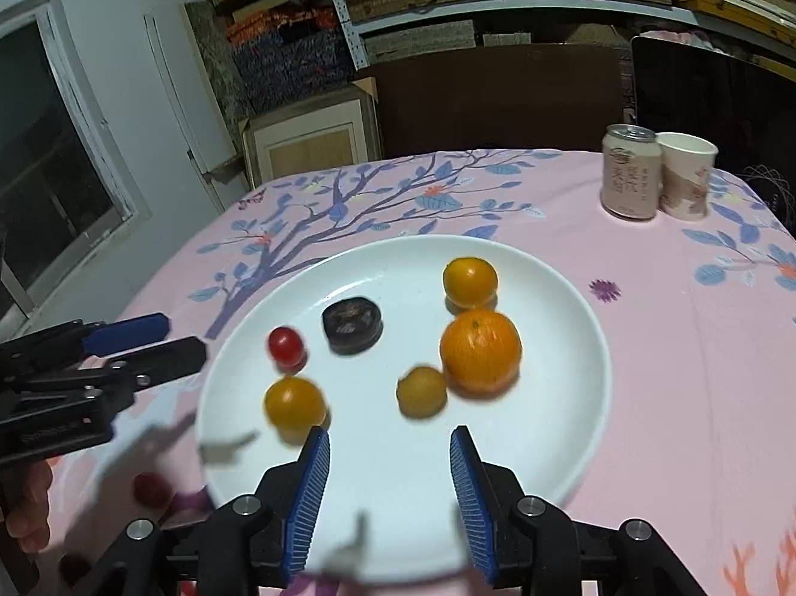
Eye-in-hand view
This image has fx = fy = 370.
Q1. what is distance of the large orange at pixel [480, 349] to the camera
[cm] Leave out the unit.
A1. 19.2

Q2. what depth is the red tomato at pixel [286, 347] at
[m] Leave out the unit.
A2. 0.246

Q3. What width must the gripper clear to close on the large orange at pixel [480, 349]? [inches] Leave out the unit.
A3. 1.8

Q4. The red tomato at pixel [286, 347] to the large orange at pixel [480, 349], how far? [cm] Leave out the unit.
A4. 13.0

